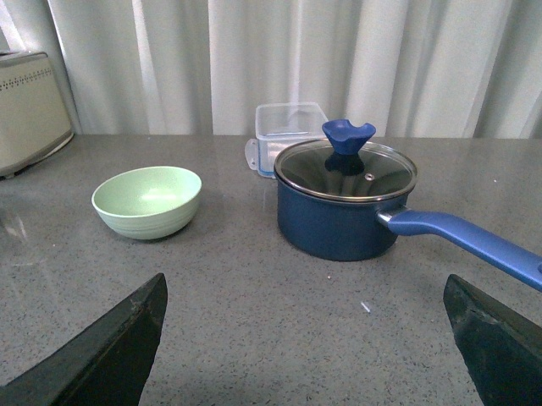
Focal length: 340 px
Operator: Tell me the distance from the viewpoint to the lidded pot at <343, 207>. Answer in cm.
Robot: 34.9
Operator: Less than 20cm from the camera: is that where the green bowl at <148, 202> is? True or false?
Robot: False
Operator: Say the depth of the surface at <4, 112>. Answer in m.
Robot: 0.564
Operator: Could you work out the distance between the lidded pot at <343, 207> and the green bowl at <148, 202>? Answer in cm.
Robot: 28.7
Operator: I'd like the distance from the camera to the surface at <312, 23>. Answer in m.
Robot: 0.647
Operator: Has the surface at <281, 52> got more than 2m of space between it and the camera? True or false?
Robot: False
